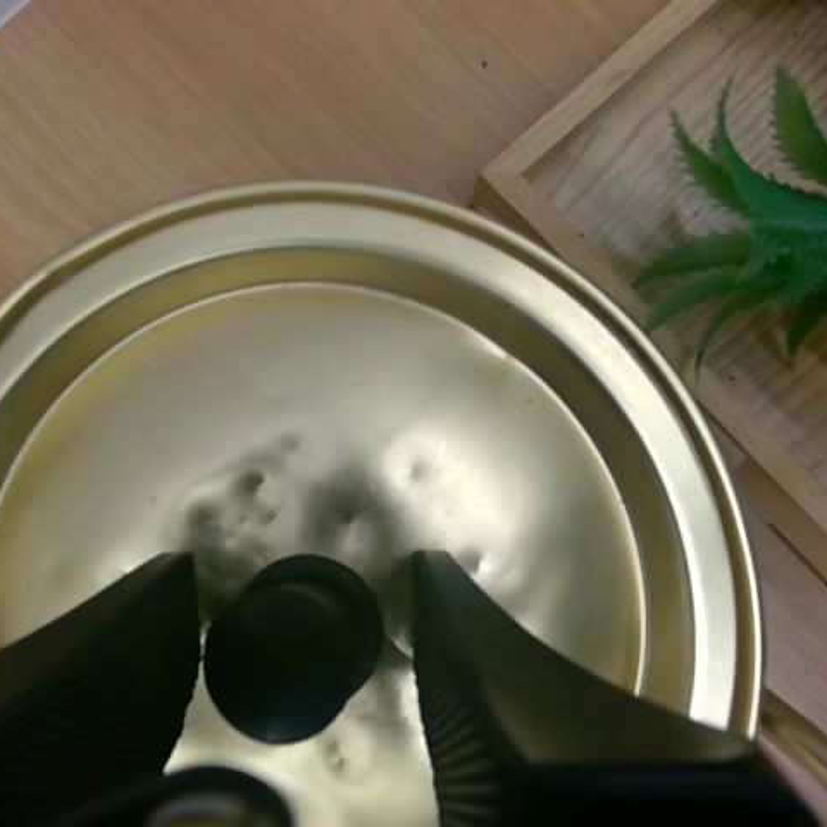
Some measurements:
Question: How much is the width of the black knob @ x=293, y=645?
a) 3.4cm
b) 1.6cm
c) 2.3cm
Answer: a

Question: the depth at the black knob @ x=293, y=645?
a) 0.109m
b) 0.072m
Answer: a

